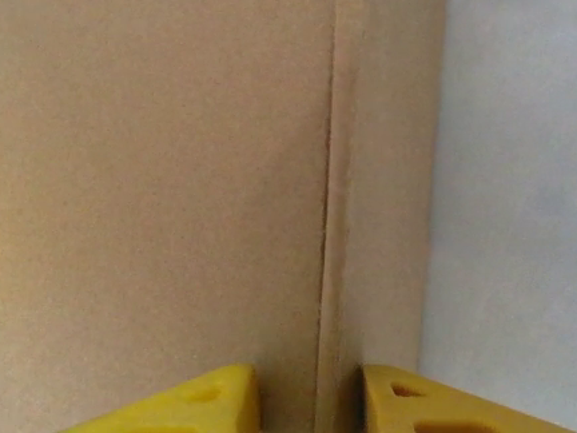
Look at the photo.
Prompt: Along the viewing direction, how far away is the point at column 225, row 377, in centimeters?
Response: 8.5 centimeters.

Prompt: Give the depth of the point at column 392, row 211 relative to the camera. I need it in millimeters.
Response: 101 millimeters.

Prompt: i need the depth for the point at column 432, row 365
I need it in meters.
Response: 0.131 meters.

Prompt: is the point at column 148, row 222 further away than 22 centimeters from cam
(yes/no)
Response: No.

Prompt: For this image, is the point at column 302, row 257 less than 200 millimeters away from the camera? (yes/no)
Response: Yes.

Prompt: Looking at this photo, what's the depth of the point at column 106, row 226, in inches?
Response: 4.3 inches.

